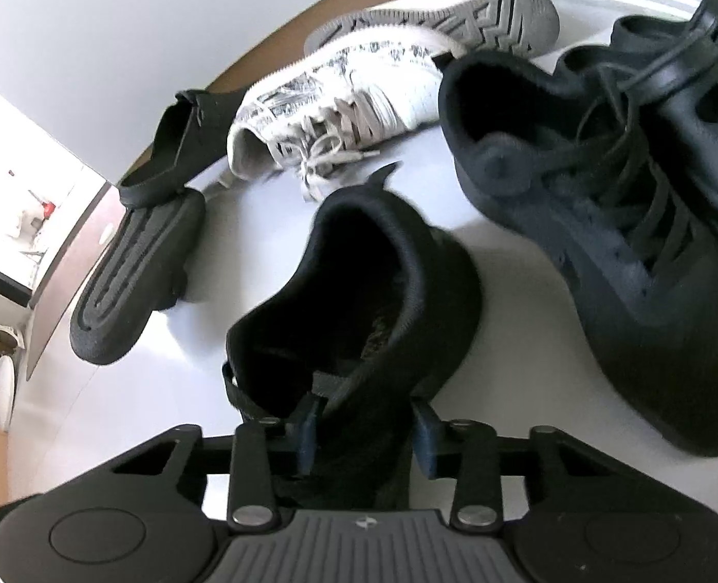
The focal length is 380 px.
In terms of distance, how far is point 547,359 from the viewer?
21.0cm

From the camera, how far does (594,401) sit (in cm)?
18.5

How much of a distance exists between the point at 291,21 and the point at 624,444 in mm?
685

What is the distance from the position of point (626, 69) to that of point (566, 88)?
0.403ft

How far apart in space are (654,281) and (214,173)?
56.4 cm

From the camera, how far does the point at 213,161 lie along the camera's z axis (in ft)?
1.476

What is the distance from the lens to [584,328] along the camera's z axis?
189 millimetres

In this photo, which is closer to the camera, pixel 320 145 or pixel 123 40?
pixel 320 145

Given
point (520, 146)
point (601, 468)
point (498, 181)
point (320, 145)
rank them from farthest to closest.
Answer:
1. point (320, 145)
2. point (498, 181)
3. point (520, 146)
4. point (601, 468)

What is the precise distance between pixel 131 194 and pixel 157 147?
9.9 centimetres

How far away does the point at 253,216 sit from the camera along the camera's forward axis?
0.427 m

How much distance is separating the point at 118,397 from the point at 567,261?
0.515m

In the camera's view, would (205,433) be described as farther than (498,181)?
Yes

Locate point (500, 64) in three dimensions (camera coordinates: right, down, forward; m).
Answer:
(0.090, -0.150, 0.205)

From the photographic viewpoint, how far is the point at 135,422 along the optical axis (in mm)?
377

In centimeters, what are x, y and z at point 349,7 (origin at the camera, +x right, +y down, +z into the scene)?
(-2.0, -49.8, 53.2)

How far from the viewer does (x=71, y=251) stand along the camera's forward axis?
2.877ft

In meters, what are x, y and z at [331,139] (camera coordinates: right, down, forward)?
(-0.026, -0.146, 0.346)

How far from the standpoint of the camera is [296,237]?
14.59 inches

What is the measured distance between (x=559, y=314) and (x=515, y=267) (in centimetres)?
4.7

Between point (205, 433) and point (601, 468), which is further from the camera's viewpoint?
point (205, 433)

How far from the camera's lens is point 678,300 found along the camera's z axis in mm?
125

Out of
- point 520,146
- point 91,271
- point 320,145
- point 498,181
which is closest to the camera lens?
point 520,146
